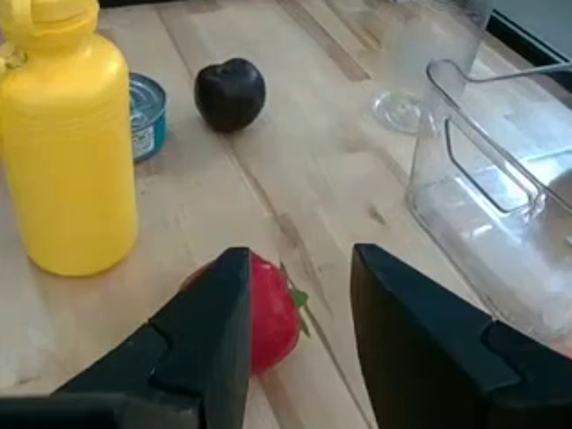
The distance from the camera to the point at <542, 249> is 42 centimeters.
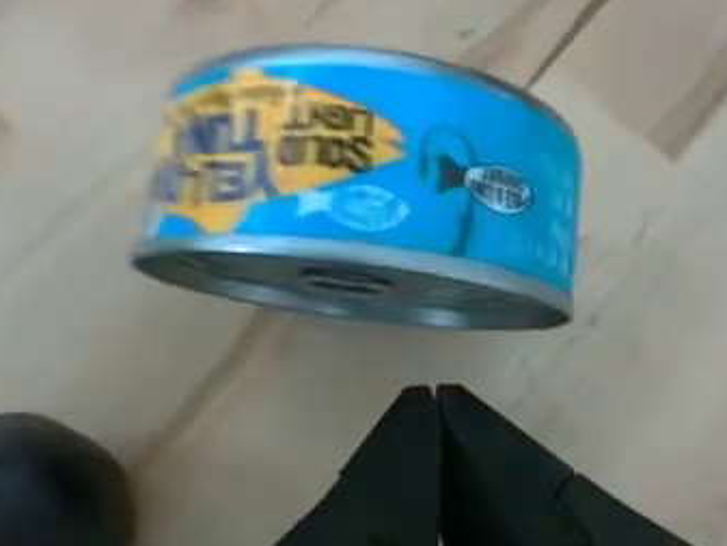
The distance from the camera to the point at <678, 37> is 20 centimeters.
